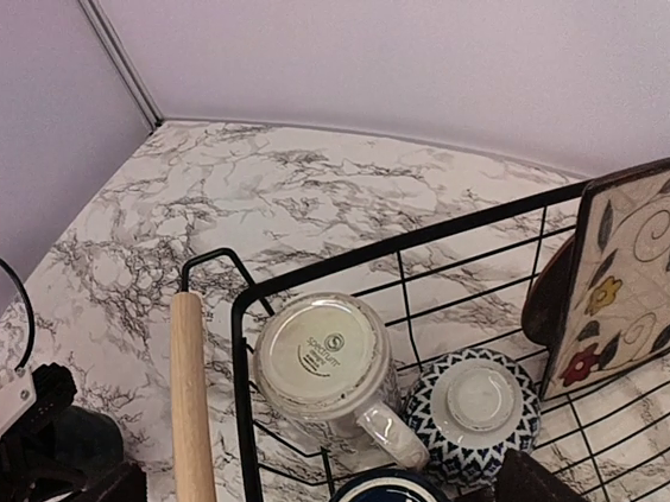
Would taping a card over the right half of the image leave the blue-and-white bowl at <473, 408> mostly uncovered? no
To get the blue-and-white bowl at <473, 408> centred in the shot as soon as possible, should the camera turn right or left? right
